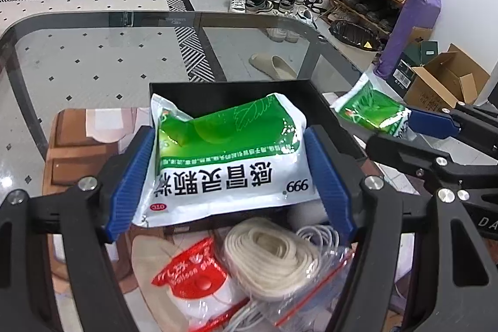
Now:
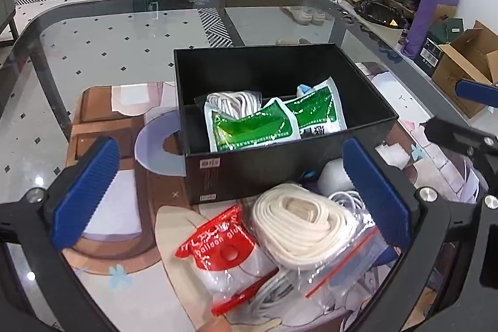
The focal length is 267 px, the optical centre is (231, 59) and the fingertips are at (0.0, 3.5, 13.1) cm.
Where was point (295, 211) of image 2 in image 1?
[265, 246]
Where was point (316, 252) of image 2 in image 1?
[284, 285]
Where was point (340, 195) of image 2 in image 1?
[308, 229]
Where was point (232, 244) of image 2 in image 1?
[206, 275]
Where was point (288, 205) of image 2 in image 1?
[258, 239]
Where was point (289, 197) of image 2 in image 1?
[258, 231]
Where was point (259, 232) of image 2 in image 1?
[231, 263]
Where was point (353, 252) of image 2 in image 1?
[321, 285]
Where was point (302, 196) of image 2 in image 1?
[271, 231]
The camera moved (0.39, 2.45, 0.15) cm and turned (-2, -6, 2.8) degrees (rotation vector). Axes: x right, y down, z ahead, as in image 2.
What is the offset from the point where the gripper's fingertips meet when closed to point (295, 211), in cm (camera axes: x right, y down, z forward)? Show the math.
Match in image 1: (265, 246)
Lens distortion: too large to triangulate
Estimated depth ≈ 16.4 cm
Right of the camera ≈ 4.5 cm
Down from the camera ≈ 10.8 cm
Offset = (right, down, depth) - fingertips = (4.5, 10.8, 16.4) - (0.0, 3.5, 13.1) = (4.5, 7.3, 3.3) cm
If I closed now, would that point be between the fingertips? no
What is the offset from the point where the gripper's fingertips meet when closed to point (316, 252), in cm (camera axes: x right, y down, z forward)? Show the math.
Match in image 1: (284, 285)
Lens distortion: too large to triangulate
Estimated depth ≈ 12.1 cm
Right of the camera ≈ 5.0 cm
Down from the camera ≈ 11.3 cm
Offset = (right, down, depth) - fingertips = (5.0, 11.3, 12.1) - (0.0, 3.5, 13.1) = (5.0, 7.8, -1.0) cm
If I closed now, would that point be between the fingertips? no
